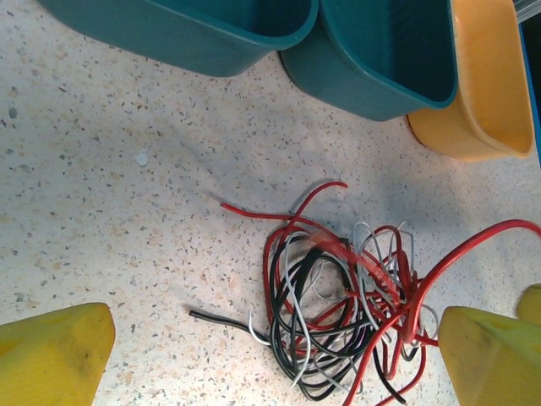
Q1. As seen in the picture, which way should the gripper move horizontally to make room between itself and the teal bin located at 376,58?
A1. left

Q2. Moving the gripper 10 cm ahead, are its fingertips carried past the teal bin located at 376,58? (Y/N)
A2. N.

Q3. Which side of the image would the teal bin located at 376,58 move toward on its way to the yellow bin located at 499,113, the left or the right?
A3. right

